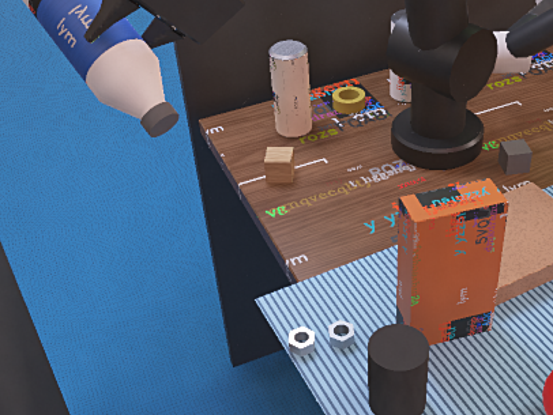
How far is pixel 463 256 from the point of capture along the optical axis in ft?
2.375

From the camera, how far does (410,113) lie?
1050 mm

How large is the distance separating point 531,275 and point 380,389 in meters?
0.239

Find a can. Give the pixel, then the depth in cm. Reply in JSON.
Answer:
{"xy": [290, 89], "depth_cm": 106.3}

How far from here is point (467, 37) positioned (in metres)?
0.920

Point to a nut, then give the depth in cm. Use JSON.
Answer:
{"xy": [301, 347], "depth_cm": 78.9}

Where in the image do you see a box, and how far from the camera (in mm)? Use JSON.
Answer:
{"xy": [450, 259], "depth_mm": 722}

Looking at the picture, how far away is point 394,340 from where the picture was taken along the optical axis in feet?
2.301

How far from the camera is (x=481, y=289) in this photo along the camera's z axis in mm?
758

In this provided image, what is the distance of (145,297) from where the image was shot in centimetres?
174.8

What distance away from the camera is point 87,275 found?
1.821m

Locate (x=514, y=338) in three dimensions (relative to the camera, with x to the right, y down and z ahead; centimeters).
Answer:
(24.6, 13.5, 79.2)

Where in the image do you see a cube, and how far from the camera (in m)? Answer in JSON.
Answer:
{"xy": [515, 157], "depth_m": 0.993}

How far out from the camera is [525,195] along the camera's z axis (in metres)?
0.928

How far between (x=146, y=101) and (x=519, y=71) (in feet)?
1.986

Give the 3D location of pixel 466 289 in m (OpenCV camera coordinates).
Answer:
(0.187, 0.080, 0.753)

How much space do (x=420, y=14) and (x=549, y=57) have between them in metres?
0.433
